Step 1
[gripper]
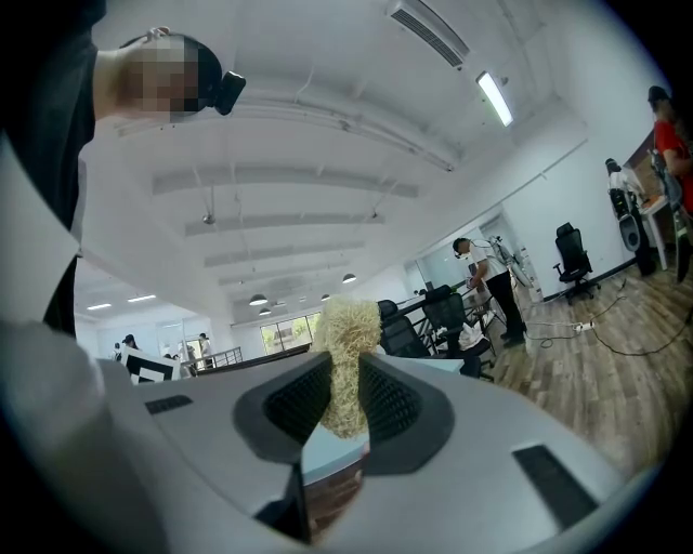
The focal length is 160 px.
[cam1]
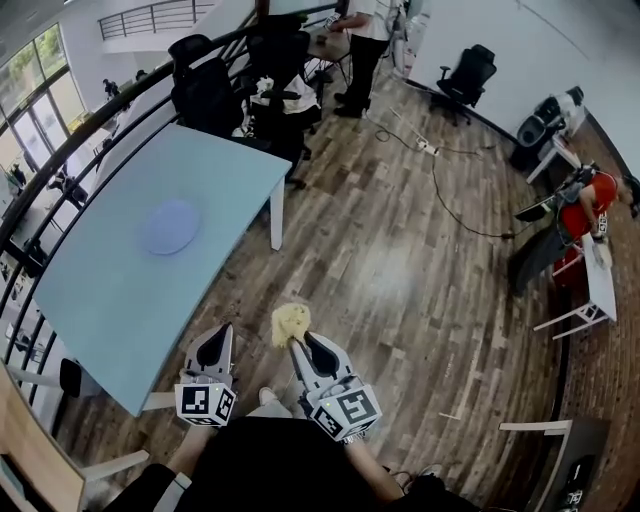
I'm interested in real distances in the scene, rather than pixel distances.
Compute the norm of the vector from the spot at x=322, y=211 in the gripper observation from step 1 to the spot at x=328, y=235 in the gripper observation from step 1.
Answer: about 1.26 metres
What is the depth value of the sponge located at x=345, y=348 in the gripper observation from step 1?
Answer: about 0.10 metres
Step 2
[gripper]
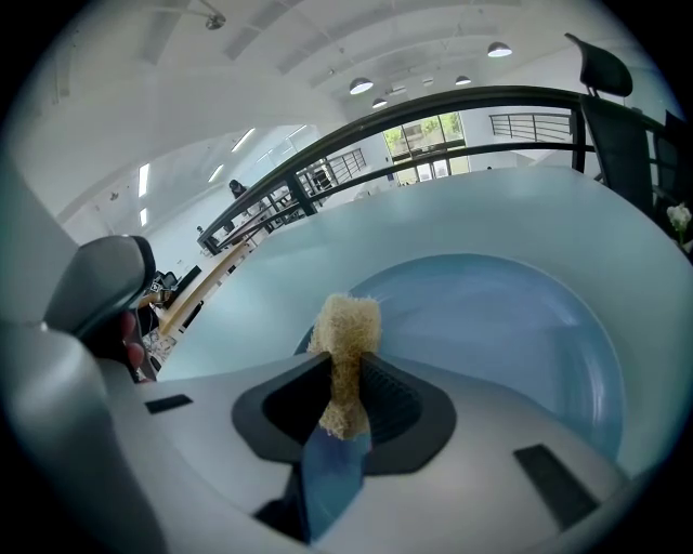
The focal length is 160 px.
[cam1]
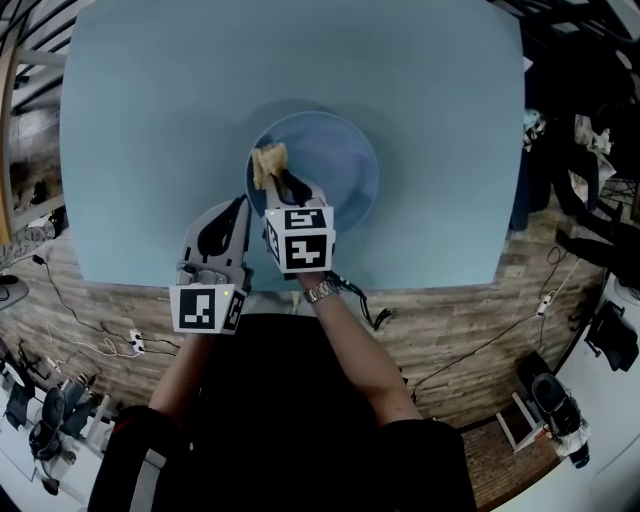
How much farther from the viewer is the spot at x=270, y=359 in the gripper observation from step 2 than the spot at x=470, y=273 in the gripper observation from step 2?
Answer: about 0.05 metres
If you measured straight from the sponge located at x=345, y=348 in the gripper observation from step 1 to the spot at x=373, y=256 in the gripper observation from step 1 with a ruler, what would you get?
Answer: about 6.47 metres
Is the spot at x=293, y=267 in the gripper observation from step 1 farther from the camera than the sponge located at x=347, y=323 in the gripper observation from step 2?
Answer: yes
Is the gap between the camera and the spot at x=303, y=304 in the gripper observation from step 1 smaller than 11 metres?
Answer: yes
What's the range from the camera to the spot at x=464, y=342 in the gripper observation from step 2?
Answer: about 0.11 metres
